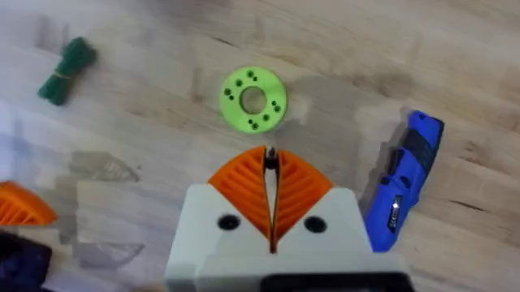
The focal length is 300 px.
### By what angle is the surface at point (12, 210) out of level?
Around 6°

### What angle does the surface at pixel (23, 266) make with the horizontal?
Around 8°

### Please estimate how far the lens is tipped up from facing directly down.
Around 11°

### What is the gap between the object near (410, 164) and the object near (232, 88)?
Around 151 millimetres

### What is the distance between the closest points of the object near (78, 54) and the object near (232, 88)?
Around 184 millimetres

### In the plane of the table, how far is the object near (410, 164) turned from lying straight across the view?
Around 69°

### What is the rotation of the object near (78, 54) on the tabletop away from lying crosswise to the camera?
Around 49°

